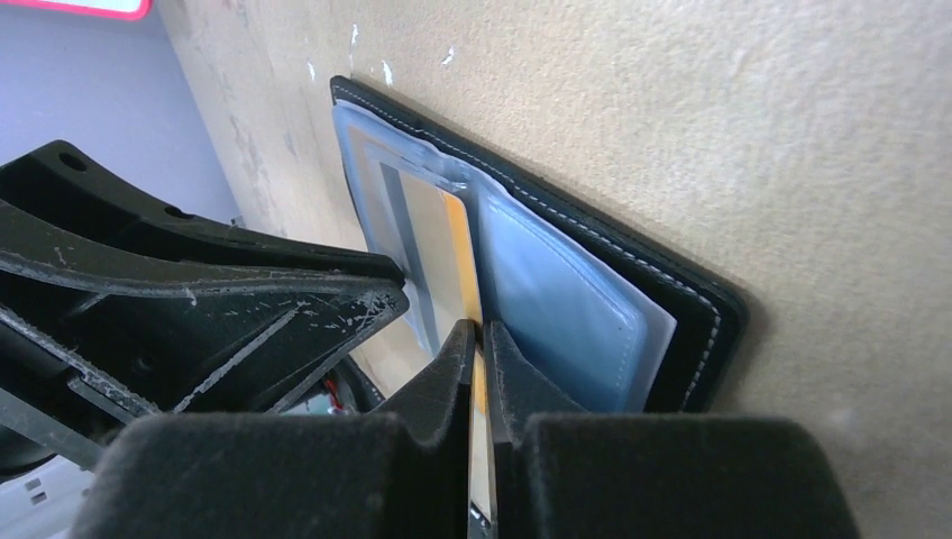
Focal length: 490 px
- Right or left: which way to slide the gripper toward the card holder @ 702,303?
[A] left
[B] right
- [B]
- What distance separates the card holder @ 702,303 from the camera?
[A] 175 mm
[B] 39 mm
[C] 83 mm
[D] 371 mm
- [C]
